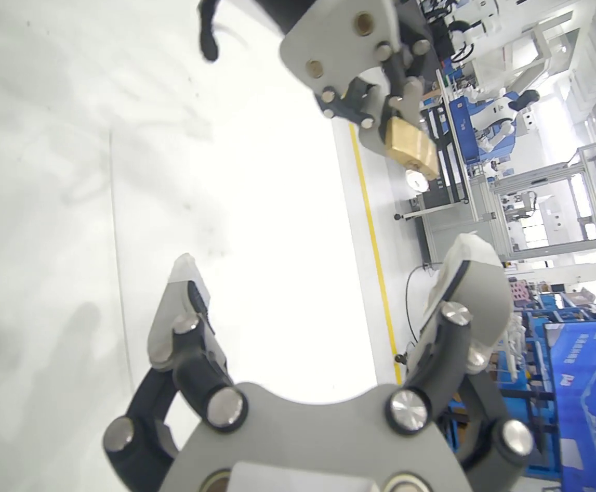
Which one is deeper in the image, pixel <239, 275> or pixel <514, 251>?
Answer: Pixel <514, 251>
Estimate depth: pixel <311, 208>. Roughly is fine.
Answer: 50cm
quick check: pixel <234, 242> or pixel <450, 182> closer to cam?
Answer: Pixel <234, 242>
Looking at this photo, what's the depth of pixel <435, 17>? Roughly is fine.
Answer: 362cm
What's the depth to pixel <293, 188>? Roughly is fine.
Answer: 47cm
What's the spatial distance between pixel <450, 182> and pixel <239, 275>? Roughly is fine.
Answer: 285cm
